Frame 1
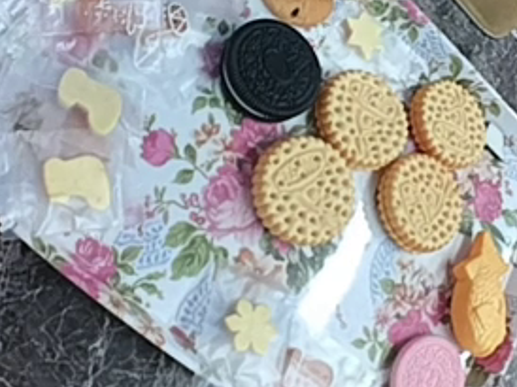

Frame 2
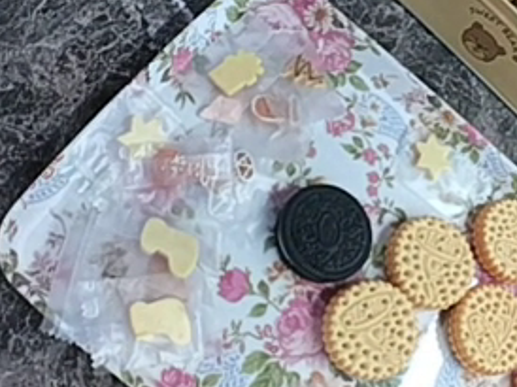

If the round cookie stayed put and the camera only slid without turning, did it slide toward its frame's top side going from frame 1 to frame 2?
Yes
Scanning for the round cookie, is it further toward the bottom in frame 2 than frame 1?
Yes
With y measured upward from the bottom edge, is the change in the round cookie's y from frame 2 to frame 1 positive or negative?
Positive
